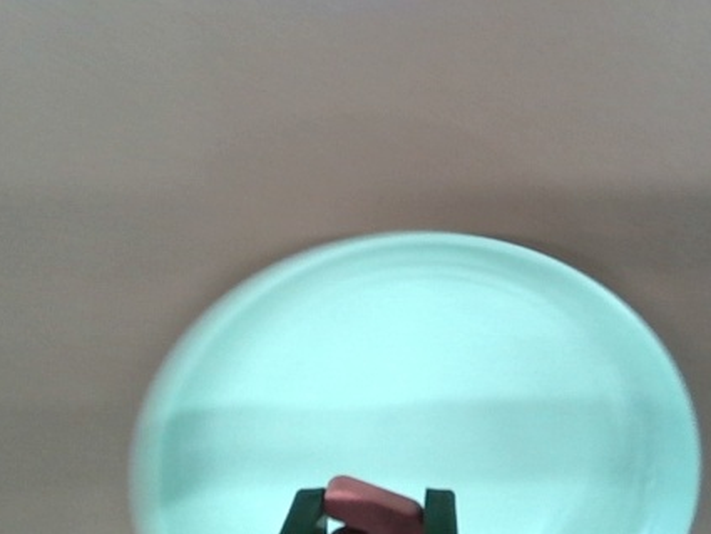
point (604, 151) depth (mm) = 215
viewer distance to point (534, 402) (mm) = 235
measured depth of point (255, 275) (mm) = 235
